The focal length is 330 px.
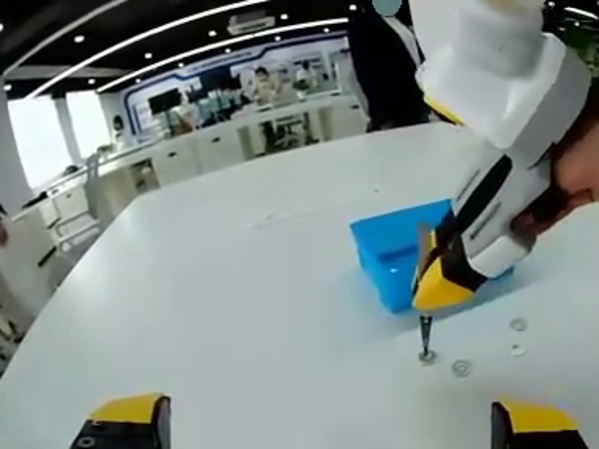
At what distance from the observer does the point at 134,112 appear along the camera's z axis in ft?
16.124

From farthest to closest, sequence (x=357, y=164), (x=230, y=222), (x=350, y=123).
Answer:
(x=350, y=123) → (x=357, y=164) → (x=230, y=222)

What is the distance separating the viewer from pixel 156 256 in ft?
1.904

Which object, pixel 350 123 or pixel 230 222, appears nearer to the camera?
pixel 230 222

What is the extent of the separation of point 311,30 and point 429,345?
214.28 inches

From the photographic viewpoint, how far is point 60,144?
3.833m

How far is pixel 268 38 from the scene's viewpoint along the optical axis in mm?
4734

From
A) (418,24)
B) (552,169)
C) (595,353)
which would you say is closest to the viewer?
(552,169)

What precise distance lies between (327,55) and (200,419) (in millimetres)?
5204

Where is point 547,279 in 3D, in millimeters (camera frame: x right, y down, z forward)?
(270, 58, 285)

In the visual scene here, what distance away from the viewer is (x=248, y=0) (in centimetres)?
379.5

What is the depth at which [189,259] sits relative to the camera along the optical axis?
0.535 m

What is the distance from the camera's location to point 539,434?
0.204 ft

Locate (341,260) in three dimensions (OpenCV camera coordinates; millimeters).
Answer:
(54, 47, 428)

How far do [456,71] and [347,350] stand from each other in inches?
9.68

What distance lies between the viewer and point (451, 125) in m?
1.043

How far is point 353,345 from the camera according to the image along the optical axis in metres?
0.289

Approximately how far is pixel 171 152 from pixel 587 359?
108.79 inches

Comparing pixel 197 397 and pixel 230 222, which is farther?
pixel 230 222

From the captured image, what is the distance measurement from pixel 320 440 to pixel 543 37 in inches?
11.00

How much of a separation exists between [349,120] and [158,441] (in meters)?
2.698

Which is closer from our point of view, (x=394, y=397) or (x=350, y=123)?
(x=394, y=397)

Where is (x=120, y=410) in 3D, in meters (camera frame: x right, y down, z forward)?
(-0.059, 0.058, 0.083)
